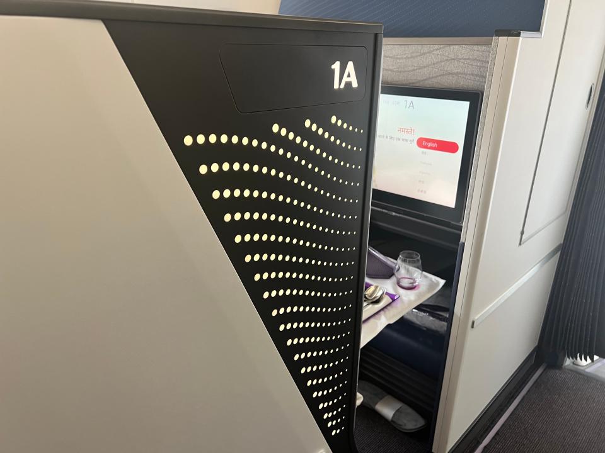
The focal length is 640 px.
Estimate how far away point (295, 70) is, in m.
0.84
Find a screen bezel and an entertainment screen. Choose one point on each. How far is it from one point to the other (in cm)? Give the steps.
Screen bezel: pixel (465, 163), depth ~ 162.0 cm
Entertainment screen: pixel (424, 149), depth ~ 170.5 cm
Difference across the image ~ 9.9 cm
Depth difference = 170.5 - 162.0 = 8.5 cm
Straight-line distance = sqrt(difference across the image**2 + depth difference**2) = sqrt(9.9**2 + 8.5**2) = 13.0 cm
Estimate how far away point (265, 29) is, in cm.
81.4
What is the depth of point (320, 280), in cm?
94.8
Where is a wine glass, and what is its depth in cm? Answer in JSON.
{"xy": [408, 270], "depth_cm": 163.1}
